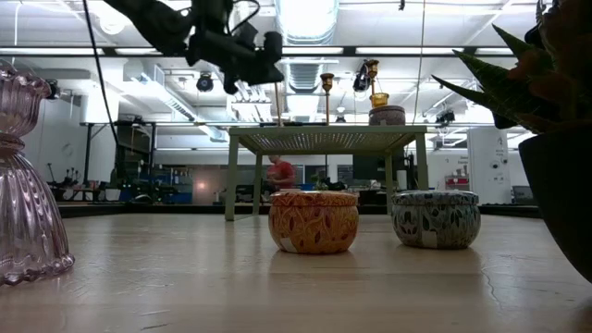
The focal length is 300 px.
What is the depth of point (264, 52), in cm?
57.5
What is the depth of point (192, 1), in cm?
55.5
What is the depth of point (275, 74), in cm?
65.6
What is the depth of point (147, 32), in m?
0.516
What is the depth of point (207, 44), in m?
0.543
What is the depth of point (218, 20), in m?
0.561
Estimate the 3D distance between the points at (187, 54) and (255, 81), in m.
0.157
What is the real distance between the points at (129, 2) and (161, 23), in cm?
6.0
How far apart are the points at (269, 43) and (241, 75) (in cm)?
9.5
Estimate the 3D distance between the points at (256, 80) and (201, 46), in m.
0.143
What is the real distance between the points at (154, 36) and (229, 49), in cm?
13.0
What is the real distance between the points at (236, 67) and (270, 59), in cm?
7.6
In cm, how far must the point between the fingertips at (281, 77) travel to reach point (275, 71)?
3.6
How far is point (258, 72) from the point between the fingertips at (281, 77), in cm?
5.9
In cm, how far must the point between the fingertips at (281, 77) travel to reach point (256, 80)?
6.9
